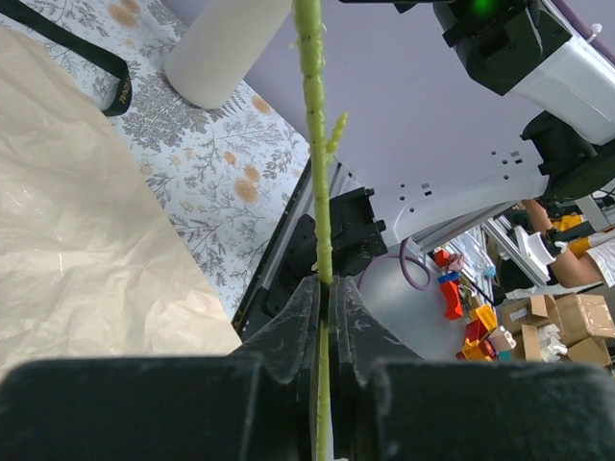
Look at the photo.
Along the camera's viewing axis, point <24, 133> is 15.9 inches out.
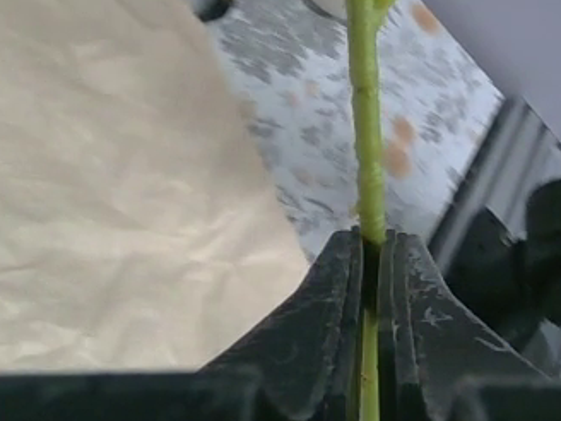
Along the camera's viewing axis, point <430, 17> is 29.9 inches out.
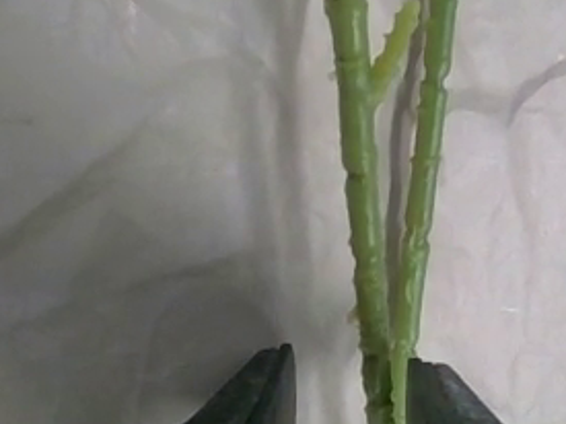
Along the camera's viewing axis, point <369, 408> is 6.3 inches out.
